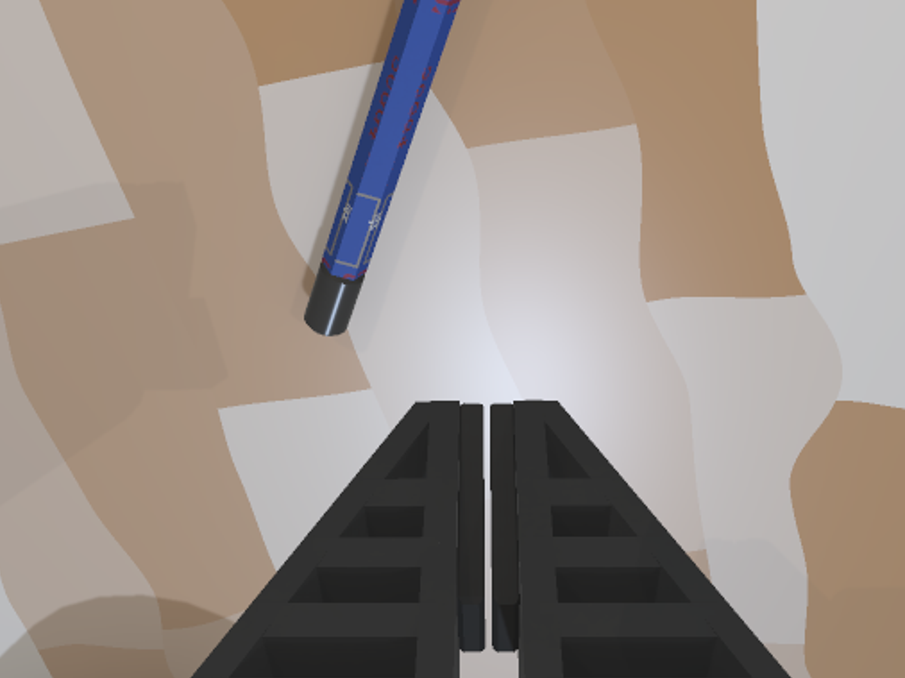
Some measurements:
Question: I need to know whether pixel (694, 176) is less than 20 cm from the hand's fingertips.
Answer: Yes

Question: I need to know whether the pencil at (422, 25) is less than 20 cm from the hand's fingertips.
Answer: Yes

